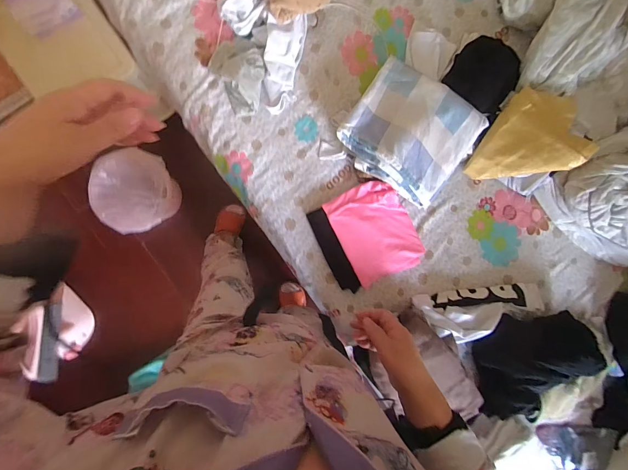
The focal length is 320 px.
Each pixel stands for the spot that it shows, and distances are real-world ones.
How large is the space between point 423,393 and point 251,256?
1127mm

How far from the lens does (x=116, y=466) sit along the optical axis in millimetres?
225

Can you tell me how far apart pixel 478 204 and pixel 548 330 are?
380 mm

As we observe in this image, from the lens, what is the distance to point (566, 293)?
964mm

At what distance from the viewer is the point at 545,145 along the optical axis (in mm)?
809

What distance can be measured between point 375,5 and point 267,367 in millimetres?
964

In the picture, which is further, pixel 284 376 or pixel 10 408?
pixel 284 376

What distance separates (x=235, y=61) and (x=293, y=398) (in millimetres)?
770

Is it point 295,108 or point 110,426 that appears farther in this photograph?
point 295,108

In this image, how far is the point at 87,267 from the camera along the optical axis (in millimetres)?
1245

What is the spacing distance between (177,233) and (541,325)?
1259 mm

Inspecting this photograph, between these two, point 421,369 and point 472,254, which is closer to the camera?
point 421,369

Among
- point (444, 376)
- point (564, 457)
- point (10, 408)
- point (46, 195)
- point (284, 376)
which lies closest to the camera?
point (10, 408)

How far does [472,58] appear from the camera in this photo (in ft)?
2.866

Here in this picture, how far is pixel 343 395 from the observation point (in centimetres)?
32.9

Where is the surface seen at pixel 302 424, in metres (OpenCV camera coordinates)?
(-0.010, 0.160, 0.273)

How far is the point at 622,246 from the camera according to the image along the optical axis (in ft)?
2.964

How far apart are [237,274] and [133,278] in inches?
27.77

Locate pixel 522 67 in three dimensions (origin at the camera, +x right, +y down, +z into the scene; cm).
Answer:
(57.0, -46.0, 88.3)

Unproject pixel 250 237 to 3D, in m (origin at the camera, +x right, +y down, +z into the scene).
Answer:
(-0.283, 0.010, 1.445)

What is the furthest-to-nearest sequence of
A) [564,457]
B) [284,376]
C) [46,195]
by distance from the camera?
[46,195]
[564,457]
[284,376]

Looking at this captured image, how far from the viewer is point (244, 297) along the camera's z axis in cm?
74.9

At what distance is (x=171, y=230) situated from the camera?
1.292 meters
